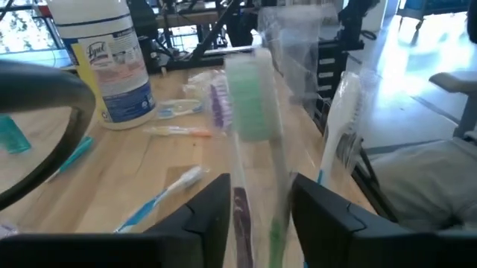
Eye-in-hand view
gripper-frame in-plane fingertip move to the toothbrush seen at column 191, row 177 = Left 70 millimetres, down 93 millimetres.
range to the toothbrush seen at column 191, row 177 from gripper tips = 201 millimetres.
